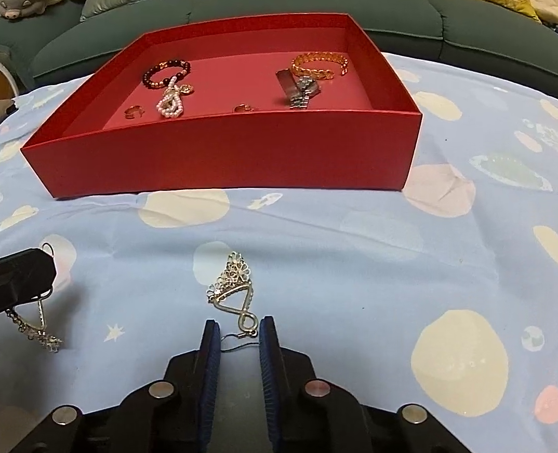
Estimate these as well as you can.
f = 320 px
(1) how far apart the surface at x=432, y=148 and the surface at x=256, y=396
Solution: It comes to 19 cm.
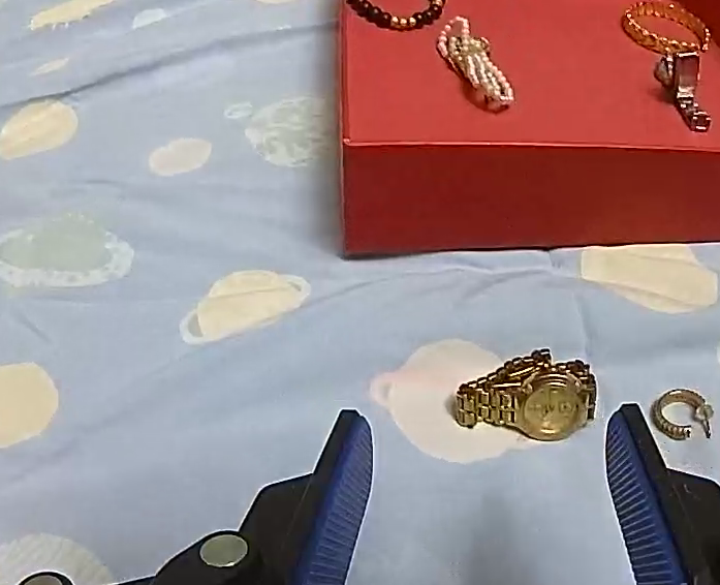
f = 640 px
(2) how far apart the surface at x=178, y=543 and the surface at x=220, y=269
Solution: It comes to 10 cm.
